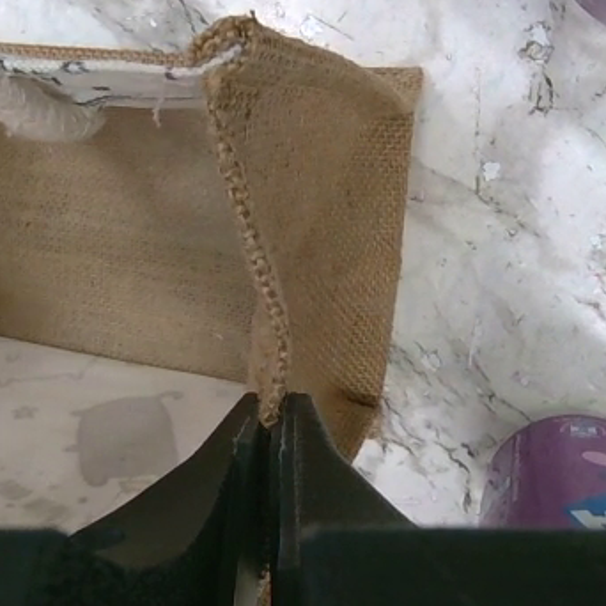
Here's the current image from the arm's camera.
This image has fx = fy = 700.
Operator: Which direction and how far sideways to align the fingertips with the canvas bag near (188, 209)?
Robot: Left 1.5 inches.
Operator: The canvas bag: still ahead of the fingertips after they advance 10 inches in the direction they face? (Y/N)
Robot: N.
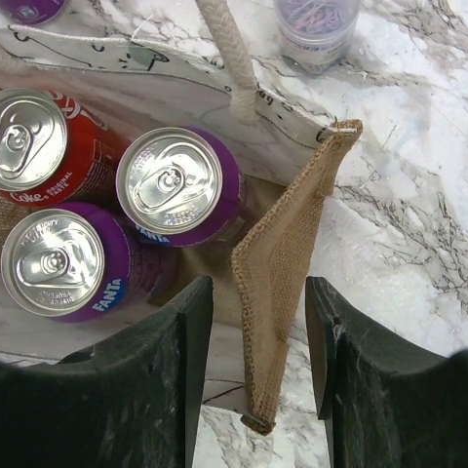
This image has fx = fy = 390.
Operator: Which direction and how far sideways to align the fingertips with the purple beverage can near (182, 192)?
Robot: Left 1.5 inches.
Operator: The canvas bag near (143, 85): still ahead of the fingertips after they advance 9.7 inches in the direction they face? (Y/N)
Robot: N.
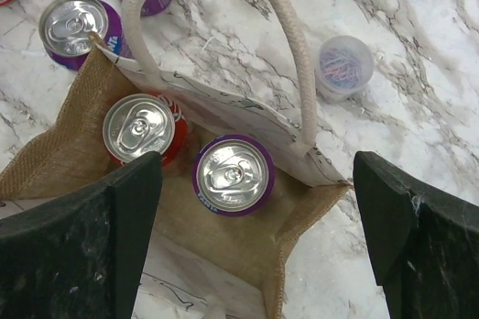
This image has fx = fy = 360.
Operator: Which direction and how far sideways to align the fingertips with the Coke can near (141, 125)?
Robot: Left 3.6 inches.
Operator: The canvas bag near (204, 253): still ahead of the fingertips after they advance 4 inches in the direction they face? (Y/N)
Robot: N.
